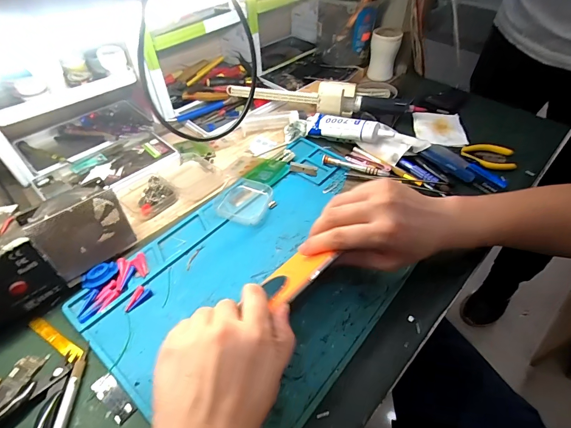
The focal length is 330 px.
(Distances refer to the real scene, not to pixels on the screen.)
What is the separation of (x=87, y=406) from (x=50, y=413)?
0.026 meters

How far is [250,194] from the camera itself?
437 mm

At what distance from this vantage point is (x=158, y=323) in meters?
0.325

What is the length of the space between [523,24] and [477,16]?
448 mm

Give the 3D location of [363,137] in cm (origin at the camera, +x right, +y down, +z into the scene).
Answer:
(11.2, -10.9, 47.3)

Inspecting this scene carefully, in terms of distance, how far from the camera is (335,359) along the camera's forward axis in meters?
0.296

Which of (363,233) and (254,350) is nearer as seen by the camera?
(254,350)

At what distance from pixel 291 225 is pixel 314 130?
18.2 centimetres

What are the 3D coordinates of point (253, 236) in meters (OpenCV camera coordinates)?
(-0.037, 0.027, 0.392)

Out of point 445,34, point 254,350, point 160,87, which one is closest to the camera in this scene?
point 254,350

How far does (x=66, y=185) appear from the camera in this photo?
463 mm

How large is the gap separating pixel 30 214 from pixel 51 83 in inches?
8.97

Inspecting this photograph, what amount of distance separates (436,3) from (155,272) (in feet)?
3.693

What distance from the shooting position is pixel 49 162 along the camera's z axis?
47.0 cm

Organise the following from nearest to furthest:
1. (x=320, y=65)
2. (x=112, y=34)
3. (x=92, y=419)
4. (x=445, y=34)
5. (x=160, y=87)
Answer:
1. (x=92, y=419)
2. (x=112, y=34)
3. (x=160, y=87)
4. (x=320, y=65)
5. (x=445, y=34)

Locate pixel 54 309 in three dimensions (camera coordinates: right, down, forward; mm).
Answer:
(-226, 94, 332)

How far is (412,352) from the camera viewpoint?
29.9 centimetres

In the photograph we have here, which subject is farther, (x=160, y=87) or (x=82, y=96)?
(x=160, y=87)

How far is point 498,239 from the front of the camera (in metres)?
0.330

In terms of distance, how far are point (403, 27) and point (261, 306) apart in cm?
57.5

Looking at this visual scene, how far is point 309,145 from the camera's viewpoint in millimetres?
504

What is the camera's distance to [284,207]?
42.5 cm

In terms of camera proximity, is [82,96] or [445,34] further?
[445,34]
